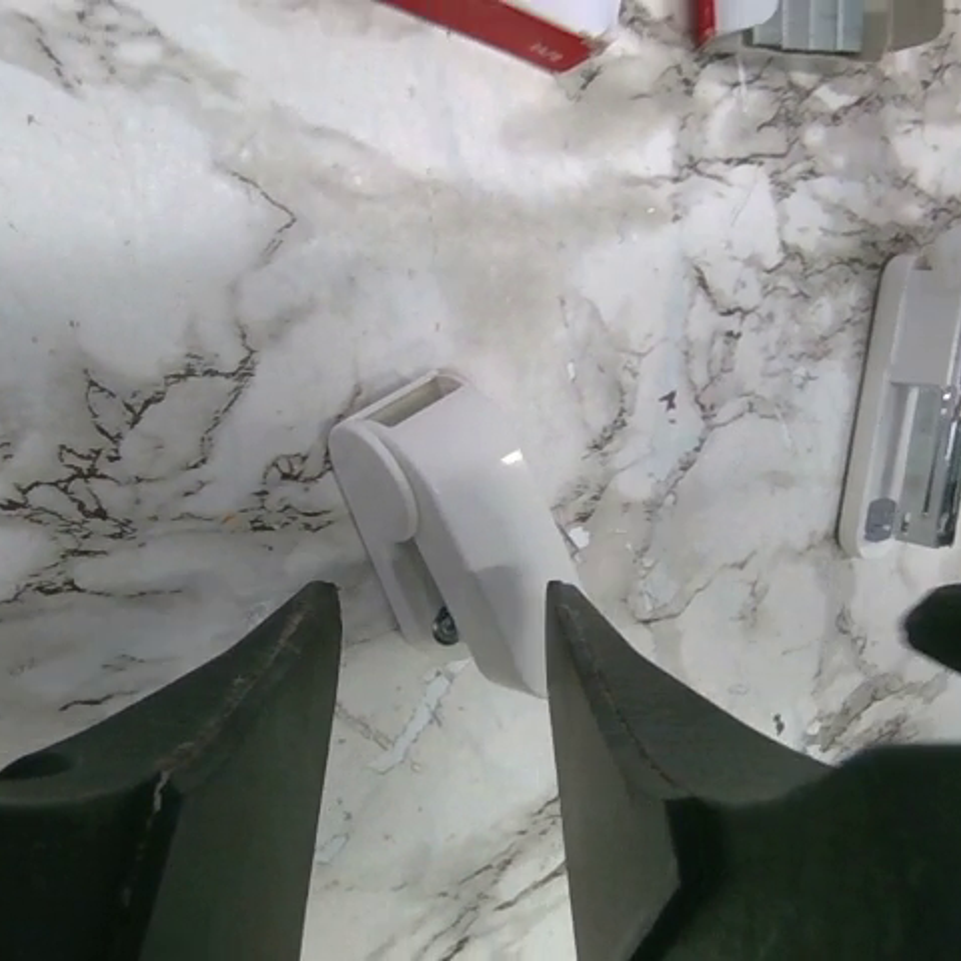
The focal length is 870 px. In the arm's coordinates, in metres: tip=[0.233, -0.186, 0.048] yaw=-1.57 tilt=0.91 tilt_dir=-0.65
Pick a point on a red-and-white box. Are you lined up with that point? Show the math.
Red-and-white box: at (541, 41)
Where the gripper would land if it went straight down: (328, 553)
Gap right in the image ≈ 0.046 m
Gap up in the image ≈ 0.104 m
Image right, in the arm's axes = (cos(yaw), sin(yaw)) = (cos(-1.57), sin(-1.57)) = (0.001, -1.000)
Image up, in the arm's axes = (-sin(yaw), cos(yaw)) = (1.000, 0.001)
Move = gap right * image right + gap up * image up = 0.046 * (0.001, -1.000) + 0.104 * (1.000, 0.001) = (0.104, -0.046) m
New position = tip + move = (0.233, -0.186) + (0.104, -0.046) = (0.337, -0.232) m
Distance to move = sqrt(0.104^2 + (-0.046)^2) = 0.114 m
Lined up (within 0.02 m)? 0.114 >= 0.02, so no
